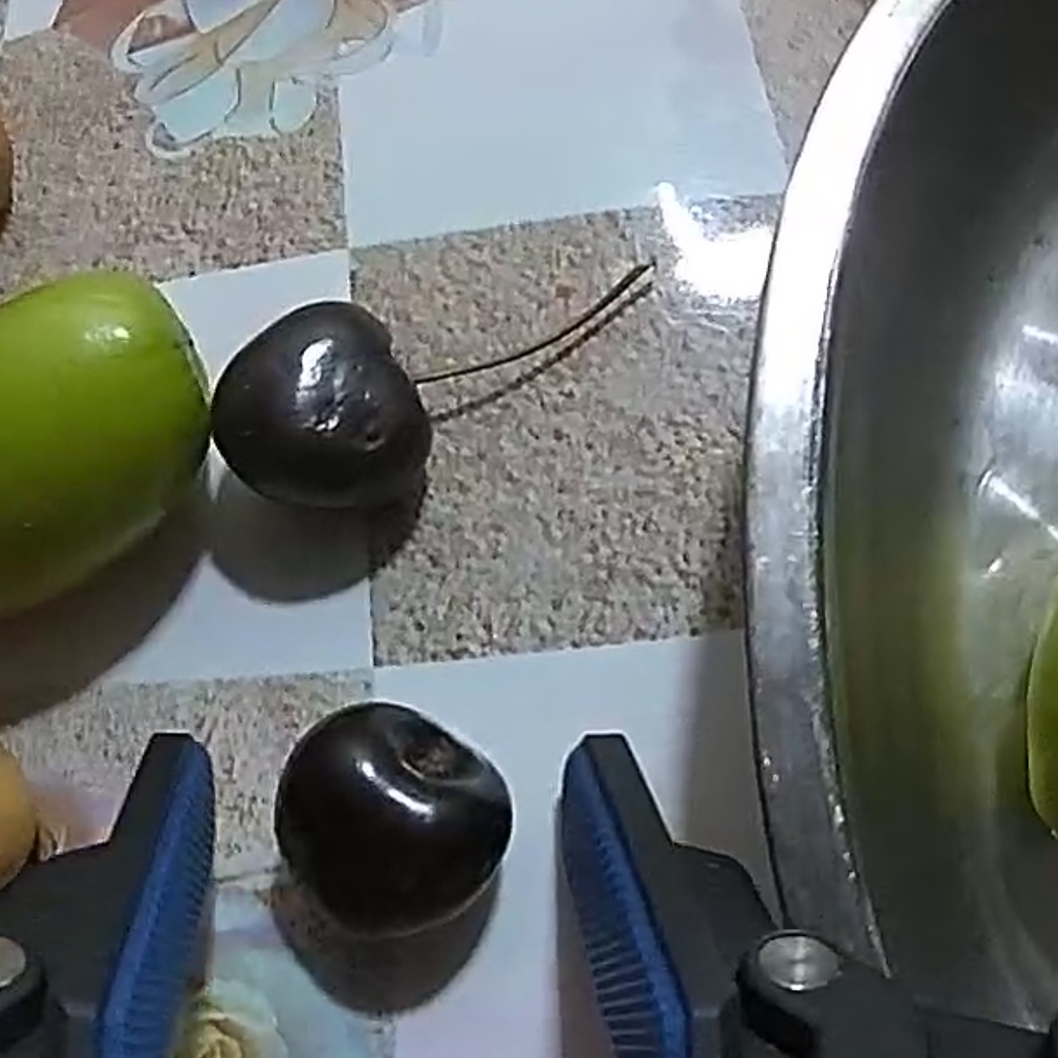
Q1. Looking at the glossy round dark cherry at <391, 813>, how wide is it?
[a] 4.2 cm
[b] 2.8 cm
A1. b

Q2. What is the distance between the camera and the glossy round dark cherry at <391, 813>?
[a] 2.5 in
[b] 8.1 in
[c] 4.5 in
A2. c

